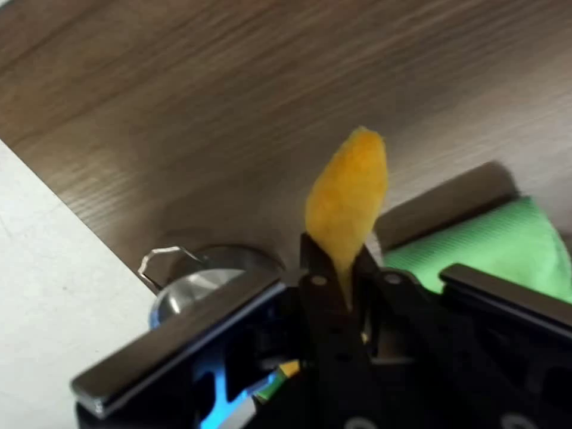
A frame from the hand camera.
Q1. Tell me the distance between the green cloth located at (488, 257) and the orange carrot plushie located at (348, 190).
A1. Roughly 16.1 cm

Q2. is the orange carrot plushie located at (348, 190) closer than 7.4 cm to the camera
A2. No

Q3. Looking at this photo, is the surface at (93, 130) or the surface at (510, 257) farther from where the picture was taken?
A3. The surface at (510, 257)

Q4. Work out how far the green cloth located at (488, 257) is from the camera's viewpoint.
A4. Roughly 27.2 cm

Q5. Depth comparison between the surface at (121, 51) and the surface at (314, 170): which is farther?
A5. The surface at (314, 170)

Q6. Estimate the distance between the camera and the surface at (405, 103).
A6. Roughly 24.1 cm

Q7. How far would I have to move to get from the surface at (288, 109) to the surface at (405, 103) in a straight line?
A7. Roughly 6.4 cm

